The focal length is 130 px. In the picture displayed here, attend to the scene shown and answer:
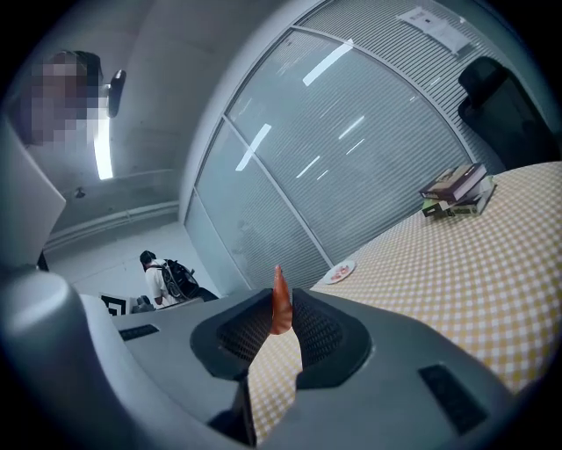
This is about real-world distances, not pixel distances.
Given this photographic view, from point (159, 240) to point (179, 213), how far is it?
2.198 ft

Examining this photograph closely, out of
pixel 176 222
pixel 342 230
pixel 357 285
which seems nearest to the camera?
pixel 357 285

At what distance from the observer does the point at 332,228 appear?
833 mm

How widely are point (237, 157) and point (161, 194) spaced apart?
2.39 meters

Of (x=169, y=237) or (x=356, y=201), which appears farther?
(x=169, y=237)

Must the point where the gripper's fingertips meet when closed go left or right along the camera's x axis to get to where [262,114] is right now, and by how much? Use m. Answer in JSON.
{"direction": "left", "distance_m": 0.148}

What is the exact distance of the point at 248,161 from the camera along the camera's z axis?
3.485 feet

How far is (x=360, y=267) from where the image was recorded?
461mm

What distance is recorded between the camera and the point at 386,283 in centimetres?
28.6

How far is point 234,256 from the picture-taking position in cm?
153.2

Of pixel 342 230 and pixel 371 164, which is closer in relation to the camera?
pixel 371 164

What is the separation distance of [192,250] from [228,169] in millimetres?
1883

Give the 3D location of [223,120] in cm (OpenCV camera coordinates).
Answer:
(-60.3, -108.3, 111.3)

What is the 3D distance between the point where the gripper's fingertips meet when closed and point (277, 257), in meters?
1.08

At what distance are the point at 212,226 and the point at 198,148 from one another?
1067mm

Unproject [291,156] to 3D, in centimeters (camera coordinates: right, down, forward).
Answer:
(6.6, -47.0, 86.0)

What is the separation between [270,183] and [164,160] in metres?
2.52

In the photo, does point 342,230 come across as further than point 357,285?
Yes

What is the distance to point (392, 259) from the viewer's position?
35.1 cm

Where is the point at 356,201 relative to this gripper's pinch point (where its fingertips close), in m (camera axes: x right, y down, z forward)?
(0.442, -0.189, 0.607)

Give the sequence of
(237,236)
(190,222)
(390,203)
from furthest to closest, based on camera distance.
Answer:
(190,222) → (237,236) → (390,203)

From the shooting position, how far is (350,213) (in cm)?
74.7

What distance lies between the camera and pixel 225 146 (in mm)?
1181

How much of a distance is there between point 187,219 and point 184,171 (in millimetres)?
858

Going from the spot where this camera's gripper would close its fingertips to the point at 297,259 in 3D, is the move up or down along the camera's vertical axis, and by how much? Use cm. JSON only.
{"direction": "down", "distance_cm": 22.7}

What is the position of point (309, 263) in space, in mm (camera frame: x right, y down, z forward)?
(216, 296, 996)

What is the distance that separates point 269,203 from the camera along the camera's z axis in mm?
1060
